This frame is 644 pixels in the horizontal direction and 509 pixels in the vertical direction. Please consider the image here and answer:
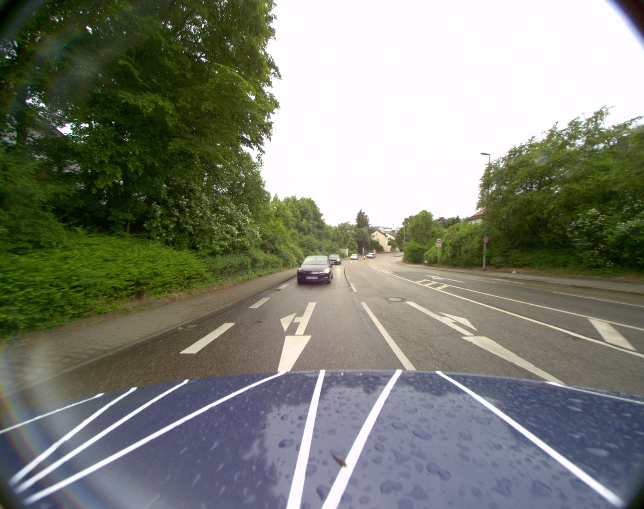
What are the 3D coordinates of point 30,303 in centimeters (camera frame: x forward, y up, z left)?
(381, -79, 493)

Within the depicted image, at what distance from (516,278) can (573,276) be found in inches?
99.6

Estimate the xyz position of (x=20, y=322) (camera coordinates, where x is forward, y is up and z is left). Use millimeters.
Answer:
(3784, -1100, 5061)

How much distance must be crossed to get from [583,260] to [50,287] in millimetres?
21234

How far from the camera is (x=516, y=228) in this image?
15.5 m

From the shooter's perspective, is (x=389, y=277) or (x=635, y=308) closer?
(x=635, y=308)

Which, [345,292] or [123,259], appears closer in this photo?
[123,259]

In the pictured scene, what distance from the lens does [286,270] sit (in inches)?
768

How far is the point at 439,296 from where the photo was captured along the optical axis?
336 inches

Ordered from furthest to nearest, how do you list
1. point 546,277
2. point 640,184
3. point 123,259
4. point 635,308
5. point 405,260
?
point 405,260
point 546,277
point 640,184
point 635,308
point 123,259

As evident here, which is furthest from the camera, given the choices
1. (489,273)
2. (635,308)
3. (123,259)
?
(489,273)

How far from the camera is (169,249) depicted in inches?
371

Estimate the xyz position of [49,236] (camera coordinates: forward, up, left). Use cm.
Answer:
(506, 45, 612)

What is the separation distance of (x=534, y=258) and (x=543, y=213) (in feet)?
11.8

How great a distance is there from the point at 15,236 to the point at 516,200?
72.9ft

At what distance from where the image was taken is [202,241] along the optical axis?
9.44 metres

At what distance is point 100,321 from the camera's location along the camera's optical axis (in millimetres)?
5045

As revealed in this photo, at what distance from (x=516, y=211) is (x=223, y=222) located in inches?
715

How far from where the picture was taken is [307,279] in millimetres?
10775

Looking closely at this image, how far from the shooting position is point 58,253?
16.9 feet

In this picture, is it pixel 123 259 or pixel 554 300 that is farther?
pixel 554 300

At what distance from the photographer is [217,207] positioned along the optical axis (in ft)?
38.7

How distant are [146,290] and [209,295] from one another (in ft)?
7.89
